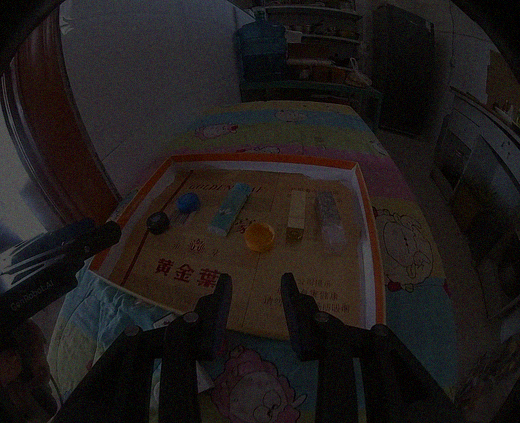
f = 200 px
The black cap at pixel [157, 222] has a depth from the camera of 22.3 centimeters.
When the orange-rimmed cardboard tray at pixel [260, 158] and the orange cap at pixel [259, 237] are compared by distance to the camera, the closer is the orange cap.
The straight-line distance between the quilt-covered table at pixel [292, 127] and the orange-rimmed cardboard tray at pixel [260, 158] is 20.3 centimeters.
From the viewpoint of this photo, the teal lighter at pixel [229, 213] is 22.4 centimeters away.
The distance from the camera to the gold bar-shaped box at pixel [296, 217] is 20.5 centimeters.
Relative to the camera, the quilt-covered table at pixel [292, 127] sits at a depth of 41.5 centimeters.
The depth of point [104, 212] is 28.5 centimeters.
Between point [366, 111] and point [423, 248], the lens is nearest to point [423, 248].
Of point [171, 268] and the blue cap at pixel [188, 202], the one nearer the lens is point [171, 268].
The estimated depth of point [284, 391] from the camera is 11.8 centimeters.
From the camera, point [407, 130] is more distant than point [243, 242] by 132.0 centimeters.
